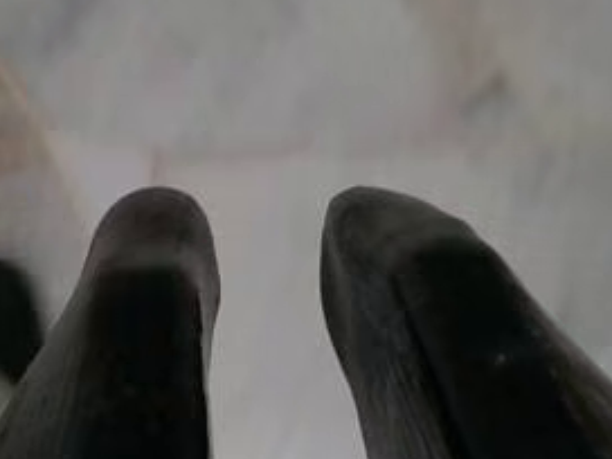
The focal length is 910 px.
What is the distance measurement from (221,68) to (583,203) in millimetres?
309

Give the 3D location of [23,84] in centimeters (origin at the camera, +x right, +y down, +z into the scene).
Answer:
(-21.4, -11.0, 66.4)

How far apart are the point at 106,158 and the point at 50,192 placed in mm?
49

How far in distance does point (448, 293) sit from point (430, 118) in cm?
67.3

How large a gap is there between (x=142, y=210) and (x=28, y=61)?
2.051 ft

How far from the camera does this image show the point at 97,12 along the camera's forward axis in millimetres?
680

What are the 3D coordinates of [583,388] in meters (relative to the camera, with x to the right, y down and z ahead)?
(0.019, 0.011, 0.069)

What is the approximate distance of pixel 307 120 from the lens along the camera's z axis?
0.710 meters

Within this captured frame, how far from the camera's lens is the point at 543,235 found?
0.749 m

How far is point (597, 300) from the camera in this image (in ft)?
2.475

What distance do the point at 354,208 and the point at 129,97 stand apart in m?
0.607

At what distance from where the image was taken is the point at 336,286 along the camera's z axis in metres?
0.097

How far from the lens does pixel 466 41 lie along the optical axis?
2.468 feet

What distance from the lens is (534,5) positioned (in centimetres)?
78.2

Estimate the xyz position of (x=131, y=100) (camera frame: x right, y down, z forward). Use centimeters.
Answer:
(-13.4, -9.9, 68.1)

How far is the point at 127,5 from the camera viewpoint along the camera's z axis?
685 mm

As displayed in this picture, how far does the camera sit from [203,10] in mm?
698
